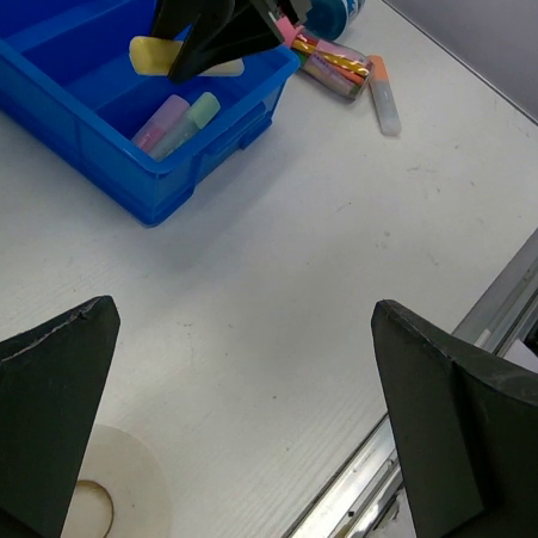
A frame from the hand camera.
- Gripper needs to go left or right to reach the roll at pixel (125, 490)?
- Left
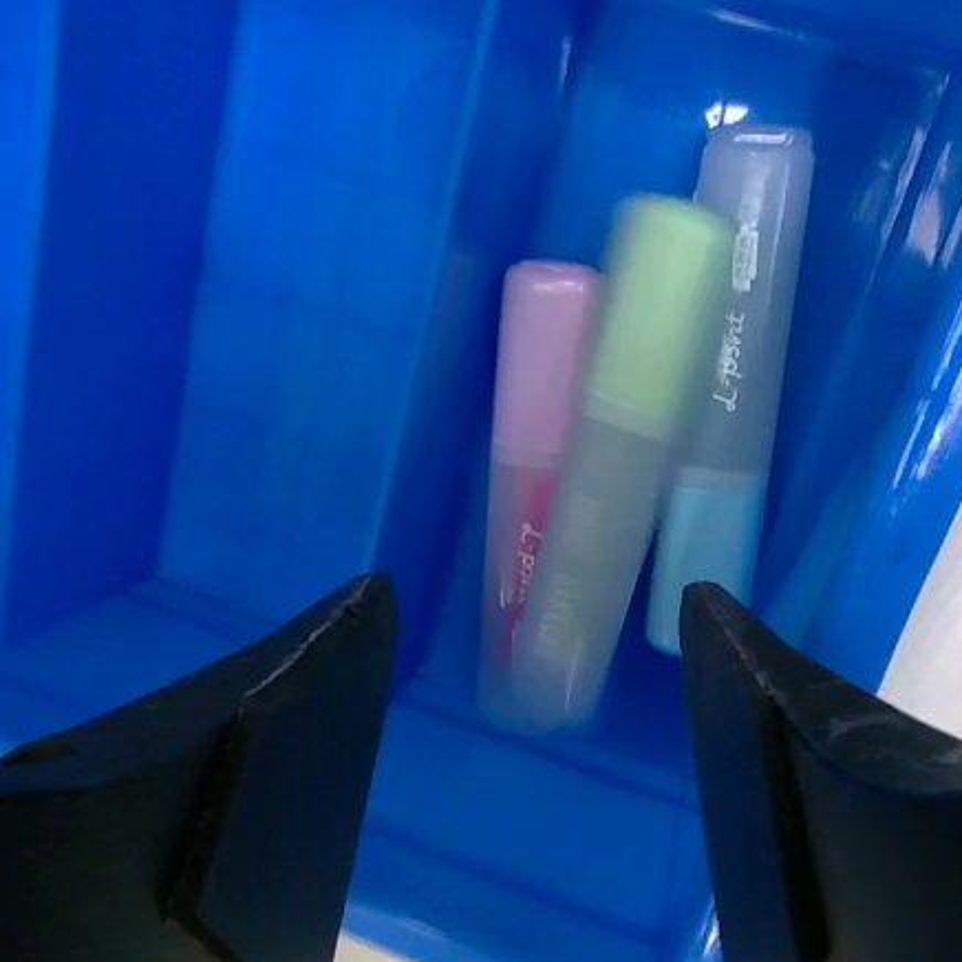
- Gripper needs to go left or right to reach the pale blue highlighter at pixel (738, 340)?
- Right
